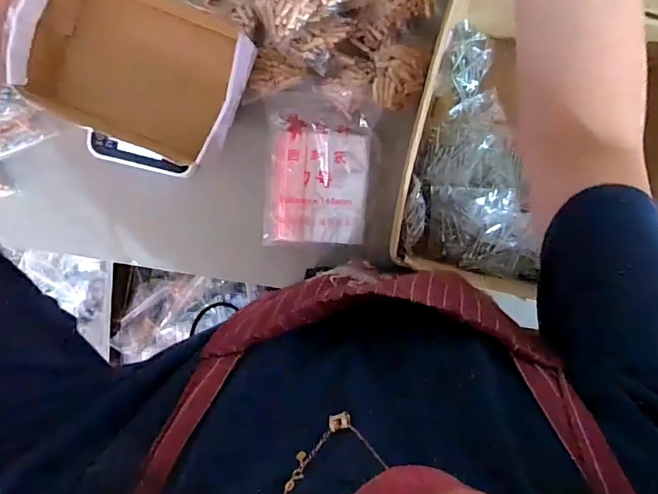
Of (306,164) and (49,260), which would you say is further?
(49,260)

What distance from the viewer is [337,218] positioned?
0.591m

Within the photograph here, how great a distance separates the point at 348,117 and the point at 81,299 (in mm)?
669

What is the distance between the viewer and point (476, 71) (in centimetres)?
55.0

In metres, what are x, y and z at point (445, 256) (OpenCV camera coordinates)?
(0.143, 0.012, 0.547)

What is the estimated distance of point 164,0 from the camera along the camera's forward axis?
54.1cm

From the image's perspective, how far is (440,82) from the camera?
1.809ft

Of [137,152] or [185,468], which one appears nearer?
[185,468]

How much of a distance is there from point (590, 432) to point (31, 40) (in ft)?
2.137

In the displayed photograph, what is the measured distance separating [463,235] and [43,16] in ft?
1.833

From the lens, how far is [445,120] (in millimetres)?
560

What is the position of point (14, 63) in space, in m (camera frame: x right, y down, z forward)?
(-0.361, -0.210, 0.509)

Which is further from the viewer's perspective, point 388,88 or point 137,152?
point 137,152

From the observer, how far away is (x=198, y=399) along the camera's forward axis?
0.828 ft

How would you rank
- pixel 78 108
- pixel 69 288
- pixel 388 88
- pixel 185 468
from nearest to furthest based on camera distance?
pixel 185 468 < pixel 388 88 < pixel 78 108 < pixel 69 288

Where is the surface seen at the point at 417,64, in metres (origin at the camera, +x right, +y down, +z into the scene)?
(0.106, -0.218, 0.531)

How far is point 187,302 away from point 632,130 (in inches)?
31.63

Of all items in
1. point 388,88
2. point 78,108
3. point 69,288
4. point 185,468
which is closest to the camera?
point 185,468

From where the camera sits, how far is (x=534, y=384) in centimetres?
23.6

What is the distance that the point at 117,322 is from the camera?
0.923m

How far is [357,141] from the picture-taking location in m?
0.568

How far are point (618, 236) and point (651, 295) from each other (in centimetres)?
3.9

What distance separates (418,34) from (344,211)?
235mm
